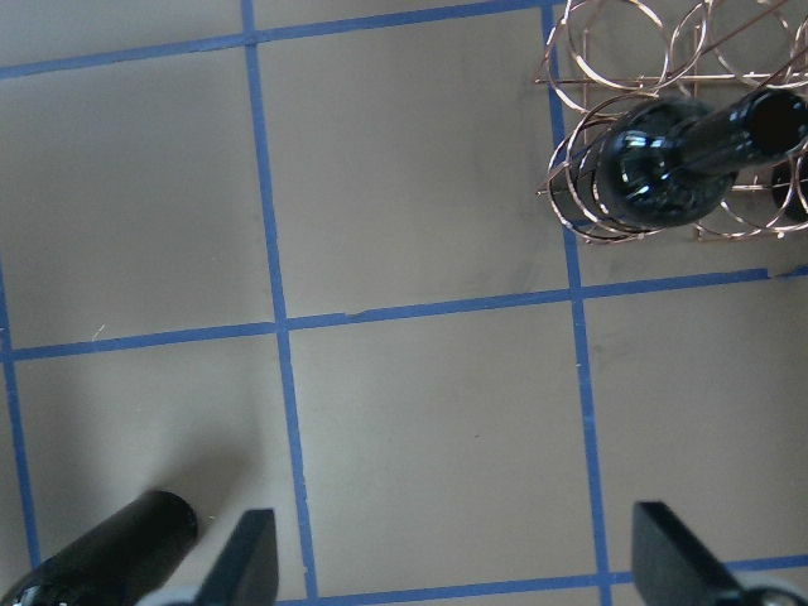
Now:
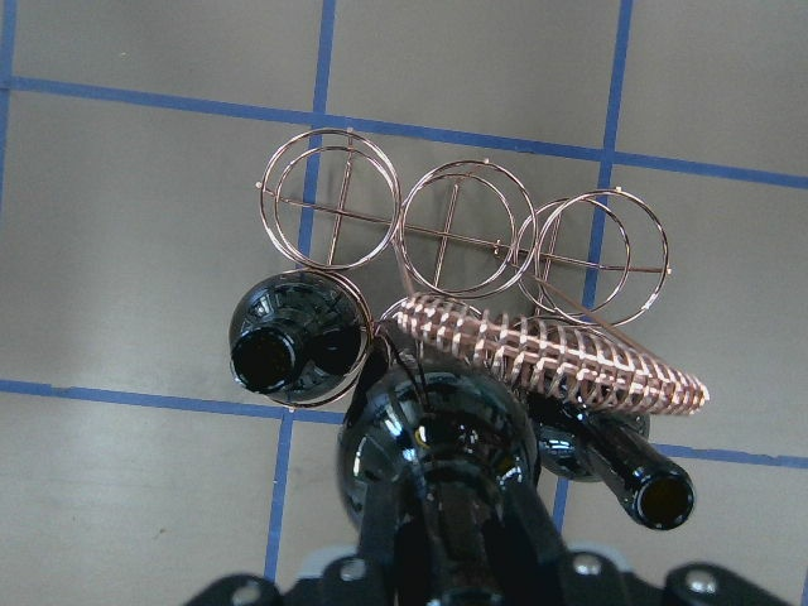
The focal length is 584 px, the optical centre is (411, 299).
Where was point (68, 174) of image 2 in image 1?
[324, 109]
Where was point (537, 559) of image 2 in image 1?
on the gripper
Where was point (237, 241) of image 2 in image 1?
[493, 134]
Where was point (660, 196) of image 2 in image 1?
out of view
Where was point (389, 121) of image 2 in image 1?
out of view
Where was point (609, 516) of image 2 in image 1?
out of view
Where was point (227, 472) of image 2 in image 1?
[529, 365]
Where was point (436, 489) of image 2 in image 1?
moved
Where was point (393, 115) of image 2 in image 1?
out of view
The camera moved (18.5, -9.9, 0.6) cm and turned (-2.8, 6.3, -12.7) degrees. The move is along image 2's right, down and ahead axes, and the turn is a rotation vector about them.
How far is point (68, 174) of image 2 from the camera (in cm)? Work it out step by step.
Same point in image 1: (324, 109)
Lens distortion: small
Corrected for the turn = (324, 109) rotated by (2.8, -6.3, 12.7) degrees = (305, 51)
Shift in x = 305 - 68 = 237 px
Pixels from centre = 305 - 411 = -106 px
Depth = (focal length × move right - pixels from centre × move ahead) / shift = (584 × 18.5 - (-106) × 0.6) / 237 = (10804 - (-63.6)) / 237 = 10867.6 / 237 = 45.9 cm
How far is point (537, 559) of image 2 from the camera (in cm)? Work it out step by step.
Same point in image 1: it moves with the camera, so can't triangulate
Depth by eye ≈ 12.1 cm
